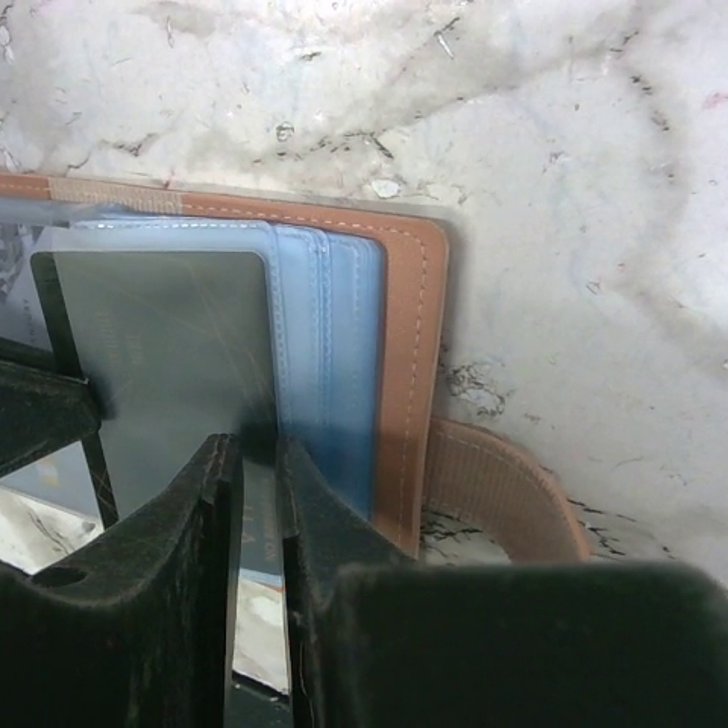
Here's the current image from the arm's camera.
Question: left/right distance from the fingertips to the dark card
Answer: Left 0.9 inches.

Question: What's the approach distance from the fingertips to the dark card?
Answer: About 0.8 inches.

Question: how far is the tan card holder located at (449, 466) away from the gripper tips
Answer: About 1.7 inches.

